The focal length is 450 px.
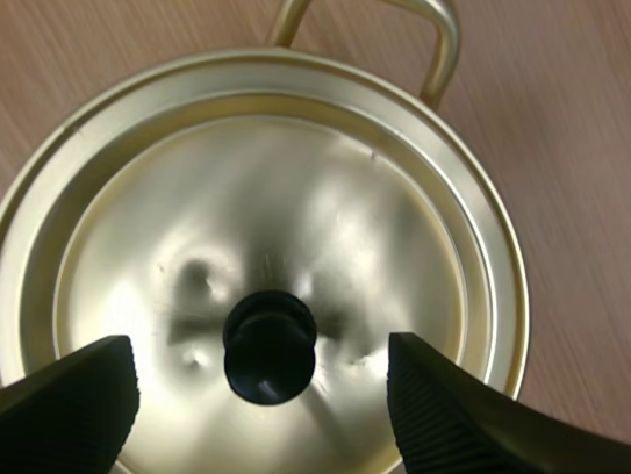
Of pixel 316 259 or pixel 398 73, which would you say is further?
pixel 398 73

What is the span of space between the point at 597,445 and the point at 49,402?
0.089m

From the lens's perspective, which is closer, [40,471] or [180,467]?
[40,471]

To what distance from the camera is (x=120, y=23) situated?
19.7cm

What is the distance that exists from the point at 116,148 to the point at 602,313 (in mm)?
231

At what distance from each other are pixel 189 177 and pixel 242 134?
2.2 cm

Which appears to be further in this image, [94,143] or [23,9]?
[23,9]

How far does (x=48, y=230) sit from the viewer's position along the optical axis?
0.140 meters

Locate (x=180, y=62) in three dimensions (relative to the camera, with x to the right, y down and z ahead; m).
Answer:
(-0.041, -0.054, 0.137)

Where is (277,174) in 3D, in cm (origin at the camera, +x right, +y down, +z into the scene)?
(-1.2, -2.0, 14.7)

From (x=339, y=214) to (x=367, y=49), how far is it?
0.321 ft

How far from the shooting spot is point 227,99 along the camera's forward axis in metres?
0.140

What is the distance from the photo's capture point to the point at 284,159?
14.7cm

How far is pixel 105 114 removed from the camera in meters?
0.137

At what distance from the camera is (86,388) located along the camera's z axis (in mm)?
94

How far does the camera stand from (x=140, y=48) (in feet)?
0.651

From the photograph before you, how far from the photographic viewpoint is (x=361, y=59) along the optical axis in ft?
0.674

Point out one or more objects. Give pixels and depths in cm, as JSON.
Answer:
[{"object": "black knob", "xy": [269, 346], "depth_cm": 12.2}]
